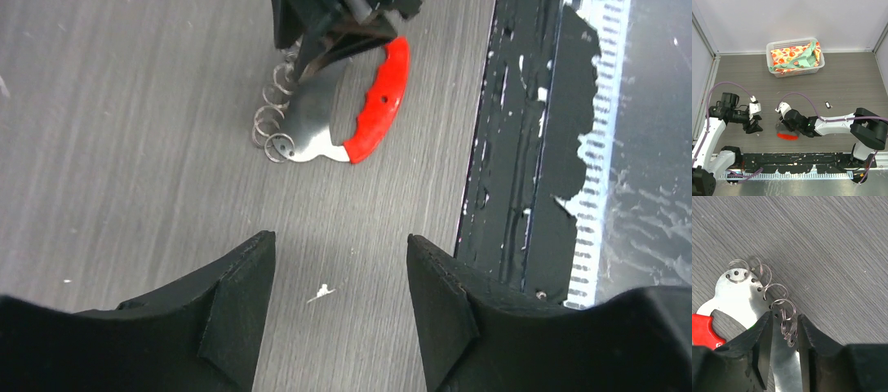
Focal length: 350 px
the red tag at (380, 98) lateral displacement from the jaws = right: 3.1 cm
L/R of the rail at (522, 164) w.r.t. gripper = right
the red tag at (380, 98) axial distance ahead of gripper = 16.9 cm
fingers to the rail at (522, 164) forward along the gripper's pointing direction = 13.5 cm
